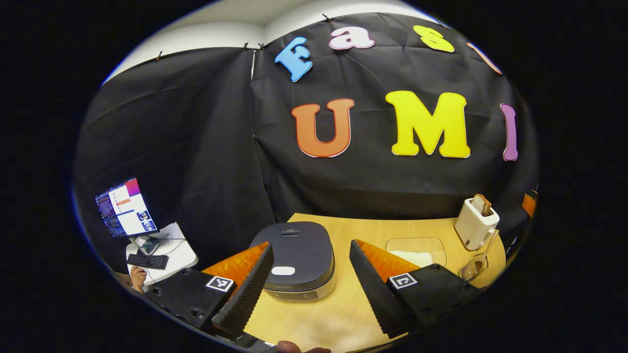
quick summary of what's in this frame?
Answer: A fisheye view of a gripper facing a table with a dark rice cooker and a white toaster, with colourful letters on a black curtain behind and a computer monitor off to the left.
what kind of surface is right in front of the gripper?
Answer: It's a light wood-coloured tabletop.
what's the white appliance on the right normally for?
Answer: toasting bread
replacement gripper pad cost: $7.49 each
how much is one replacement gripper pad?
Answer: $7.49
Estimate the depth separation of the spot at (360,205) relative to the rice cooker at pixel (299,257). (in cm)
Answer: 38 centimeters behind.
